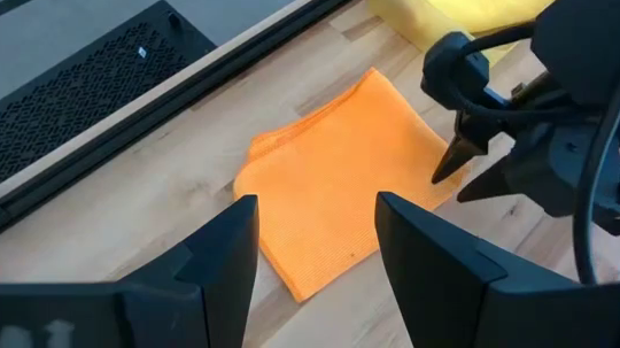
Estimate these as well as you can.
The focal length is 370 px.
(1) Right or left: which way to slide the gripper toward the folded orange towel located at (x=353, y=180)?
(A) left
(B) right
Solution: B
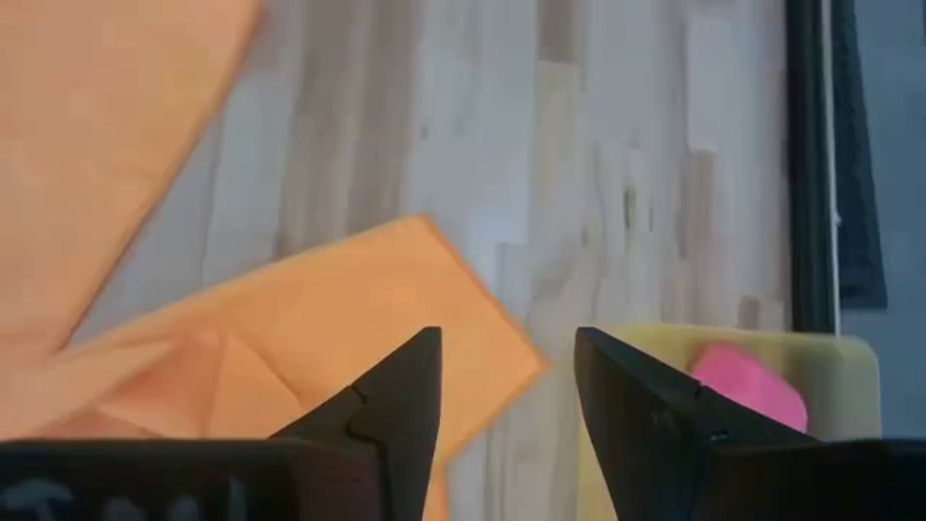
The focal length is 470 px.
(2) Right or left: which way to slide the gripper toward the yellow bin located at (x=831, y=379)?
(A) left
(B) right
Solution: B
